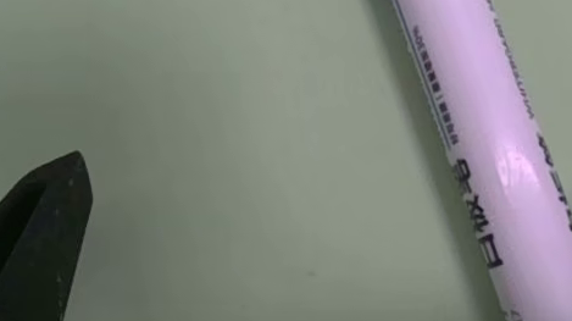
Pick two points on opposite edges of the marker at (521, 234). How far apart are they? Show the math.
Physical span ~ 1.5 cm
Edges: (481, 249), (570, 216)
Apparent span = sqrt((570 - 481)**2 + (249 - 216)**2) = 95 px
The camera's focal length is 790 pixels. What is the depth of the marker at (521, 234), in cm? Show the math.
Depth = focal length * physical span / apparent span = 790 * 1.5 / 95 = 12.5 cm
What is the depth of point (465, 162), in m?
0.13
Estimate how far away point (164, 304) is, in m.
0.14
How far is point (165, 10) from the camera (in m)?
0.15
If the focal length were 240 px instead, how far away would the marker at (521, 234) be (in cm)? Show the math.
Depth = focal length * physical span / apparent span = 240 * 1.5 / 95 = 3.8 cm
